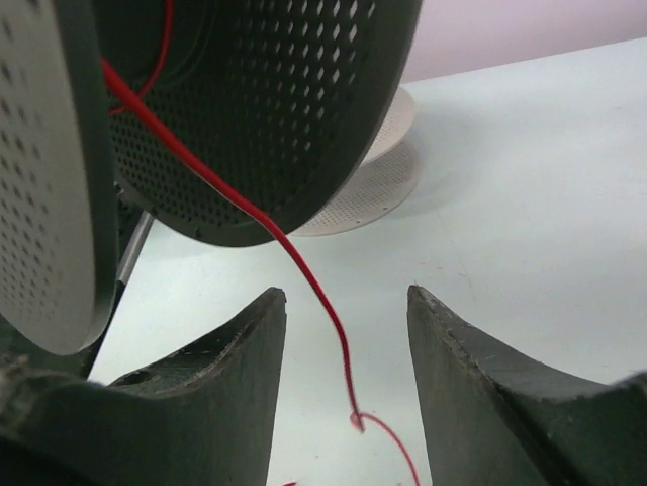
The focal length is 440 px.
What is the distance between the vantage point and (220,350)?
0.089 meters

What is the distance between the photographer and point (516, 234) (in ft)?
1.179

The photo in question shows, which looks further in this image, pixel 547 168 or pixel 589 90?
pixel 589 90

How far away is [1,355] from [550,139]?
560mm

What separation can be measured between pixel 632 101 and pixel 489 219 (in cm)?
24.9

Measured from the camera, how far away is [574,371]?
0.266 metres

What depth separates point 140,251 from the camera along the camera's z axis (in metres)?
0.461

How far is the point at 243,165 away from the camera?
124 mm

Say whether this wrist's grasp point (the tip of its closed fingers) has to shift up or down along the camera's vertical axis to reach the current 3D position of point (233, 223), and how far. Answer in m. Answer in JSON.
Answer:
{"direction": "up", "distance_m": 0.024}

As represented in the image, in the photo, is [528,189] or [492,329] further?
[528,189]

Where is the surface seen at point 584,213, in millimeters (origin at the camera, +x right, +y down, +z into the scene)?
(224, -26, 359)

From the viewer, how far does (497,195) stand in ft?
1.309

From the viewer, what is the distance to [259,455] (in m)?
0.103

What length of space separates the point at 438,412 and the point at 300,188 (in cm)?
6.3

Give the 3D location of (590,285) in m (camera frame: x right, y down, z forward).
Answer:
(0.197, 0.031, 0.308)

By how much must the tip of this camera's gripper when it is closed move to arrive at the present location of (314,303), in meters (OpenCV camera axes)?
(-0.014, 0.031, 0.206)

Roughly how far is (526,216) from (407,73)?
375 mm

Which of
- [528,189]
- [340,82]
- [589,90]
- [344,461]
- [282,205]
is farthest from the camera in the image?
[589,90]

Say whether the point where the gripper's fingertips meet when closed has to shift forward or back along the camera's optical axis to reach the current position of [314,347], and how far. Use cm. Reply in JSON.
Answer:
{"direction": "forward", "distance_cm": 17.6}

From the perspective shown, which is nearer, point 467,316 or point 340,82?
point 340,82

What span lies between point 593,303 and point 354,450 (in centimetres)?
19.5

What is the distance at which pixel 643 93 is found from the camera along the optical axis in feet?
1.534

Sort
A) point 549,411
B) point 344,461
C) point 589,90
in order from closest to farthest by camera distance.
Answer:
point 549,411 < point 344,461 < point 589,90

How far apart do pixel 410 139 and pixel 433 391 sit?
0.435 m

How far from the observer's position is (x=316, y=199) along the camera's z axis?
0.365 feet

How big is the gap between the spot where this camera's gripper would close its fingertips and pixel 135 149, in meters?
0.092

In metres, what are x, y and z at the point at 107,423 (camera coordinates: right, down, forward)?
(-0.022, 0.018, 0.045)
